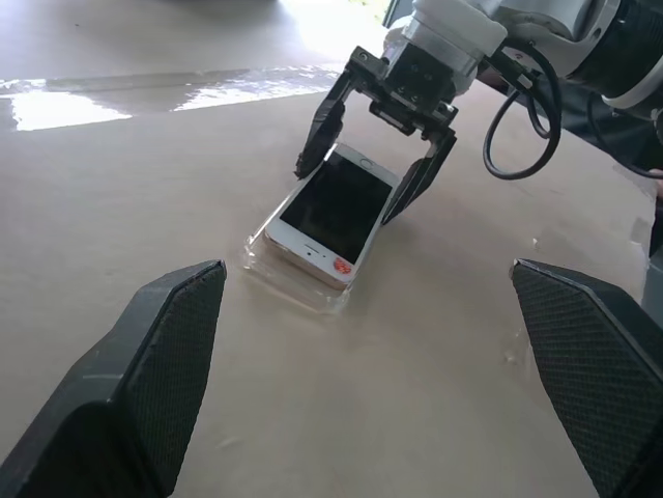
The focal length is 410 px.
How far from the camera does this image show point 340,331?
200 millimetres

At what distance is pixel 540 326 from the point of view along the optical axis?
89mm

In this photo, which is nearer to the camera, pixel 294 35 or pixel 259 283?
pixel 259 283

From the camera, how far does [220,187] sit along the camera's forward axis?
9.85 inches

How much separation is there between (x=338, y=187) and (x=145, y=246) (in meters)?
0.127

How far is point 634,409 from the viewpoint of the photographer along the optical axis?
0.199 ft

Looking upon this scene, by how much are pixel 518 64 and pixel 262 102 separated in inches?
8.00

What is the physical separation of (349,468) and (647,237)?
433 mm

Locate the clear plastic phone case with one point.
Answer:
[296,281]

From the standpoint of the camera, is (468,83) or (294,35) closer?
(468,83)

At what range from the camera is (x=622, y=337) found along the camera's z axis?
0.210 ft

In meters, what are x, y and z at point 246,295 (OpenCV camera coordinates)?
(-0.041, 0.022, 0.197)

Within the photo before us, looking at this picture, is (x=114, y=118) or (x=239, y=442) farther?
(x=114, y=118)

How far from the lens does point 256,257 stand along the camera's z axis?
216 millimetres

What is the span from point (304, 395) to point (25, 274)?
0.407 ft

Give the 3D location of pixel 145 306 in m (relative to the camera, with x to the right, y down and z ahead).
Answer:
(-0.032, 0.010, 0.070)

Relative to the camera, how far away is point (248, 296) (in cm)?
19.7

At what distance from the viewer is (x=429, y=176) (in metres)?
0.272
